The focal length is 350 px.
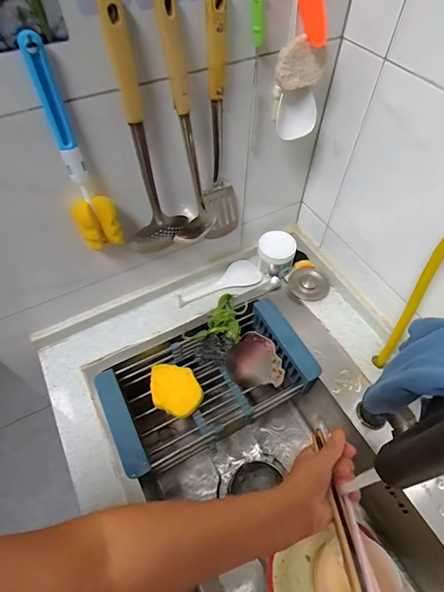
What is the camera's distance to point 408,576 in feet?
2.116

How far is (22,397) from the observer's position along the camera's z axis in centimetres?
133.8

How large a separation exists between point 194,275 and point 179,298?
0.199 ft

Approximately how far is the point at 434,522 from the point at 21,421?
1.376m

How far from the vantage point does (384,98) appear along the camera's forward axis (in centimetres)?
51.3

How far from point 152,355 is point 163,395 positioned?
0.082 meters

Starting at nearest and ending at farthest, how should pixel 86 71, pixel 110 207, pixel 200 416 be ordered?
pixel 86 71 < pixel 110 207 < pixel 200 416

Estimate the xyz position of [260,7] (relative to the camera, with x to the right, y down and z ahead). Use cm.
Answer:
(4.5, -34.0, 41.2)

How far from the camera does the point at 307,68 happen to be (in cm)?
48.0

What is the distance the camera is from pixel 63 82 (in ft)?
1.195

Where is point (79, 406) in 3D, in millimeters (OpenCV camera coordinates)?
(-245, 190, 601)

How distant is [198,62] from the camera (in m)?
0.430

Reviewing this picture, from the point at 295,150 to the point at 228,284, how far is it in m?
0.293

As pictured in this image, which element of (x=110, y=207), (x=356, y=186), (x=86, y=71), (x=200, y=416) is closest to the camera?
(x=86, y=71)

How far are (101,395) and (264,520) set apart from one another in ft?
1.256

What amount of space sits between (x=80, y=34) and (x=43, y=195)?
0.333 metres

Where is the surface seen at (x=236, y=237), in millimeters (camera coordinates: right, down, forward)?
(31, -125, 745)

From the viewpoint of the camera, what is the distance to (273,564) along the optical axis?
0.596 m

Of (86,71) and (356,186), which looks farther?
(356,186)

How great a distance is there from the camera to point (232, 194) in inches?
24.90

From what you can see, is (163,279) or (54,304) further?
(163,279)

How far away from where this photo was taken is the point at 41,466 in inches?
54.71

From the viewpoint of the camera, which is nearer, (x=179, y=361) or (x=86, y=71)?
(x=86, y=71)
